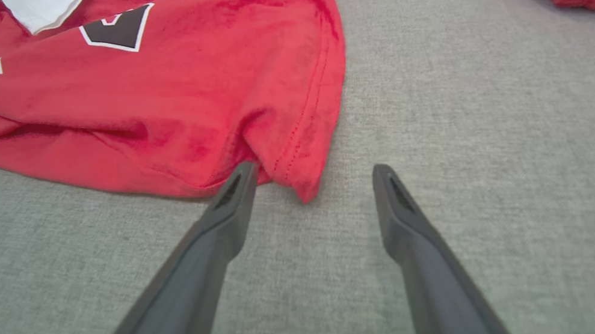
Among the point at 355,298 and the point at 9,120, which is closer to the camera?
the point at 355,298

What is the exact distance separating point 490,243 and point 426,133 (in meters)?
0.053

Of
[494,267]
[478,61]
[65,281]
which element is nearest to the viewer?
[494,267]

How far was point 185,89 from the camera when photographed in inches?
6.52

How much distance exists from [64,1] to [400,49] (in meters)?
0.305

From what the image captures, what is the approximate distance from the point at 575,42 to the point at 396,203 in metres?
0.170

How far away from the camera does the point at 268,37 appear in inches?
6.95

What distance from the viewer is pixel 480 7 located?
19.1 centimetres

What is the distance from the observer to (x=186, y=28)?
19.4 cm

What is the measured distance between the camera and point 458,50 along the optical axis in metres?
0.162

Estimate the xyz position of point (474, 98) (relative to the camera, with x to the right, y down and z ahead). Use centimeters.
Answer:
(8.7, -3.4, 13.7)

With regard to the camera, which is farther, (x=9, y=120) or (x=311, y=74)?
(x=9, y=120)

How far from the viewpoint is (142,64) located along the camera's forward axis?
0.181 meters

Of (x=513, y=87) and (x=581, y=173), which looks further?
(x=513, y=87)

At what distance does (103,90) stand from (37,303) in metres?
0.110

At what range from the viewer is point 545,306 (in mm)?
84

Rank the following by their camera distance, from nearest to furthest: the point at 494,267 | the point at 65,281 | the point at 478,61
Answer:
the point at 494,267, the point at 65,281, the point at 478,61

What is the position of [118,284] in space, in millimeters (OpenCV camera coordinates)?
(-68, 44, 115)

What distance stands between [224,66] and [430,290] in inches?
6.20

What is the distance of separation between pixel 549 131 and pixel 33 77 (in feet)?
0.901

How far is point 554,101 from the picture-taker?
12.8cm

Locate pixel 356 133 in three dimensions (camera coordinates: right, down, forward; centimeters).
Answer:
(2.7, -1.6, 13.5)

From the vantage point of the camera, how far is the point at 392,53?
16.8cm
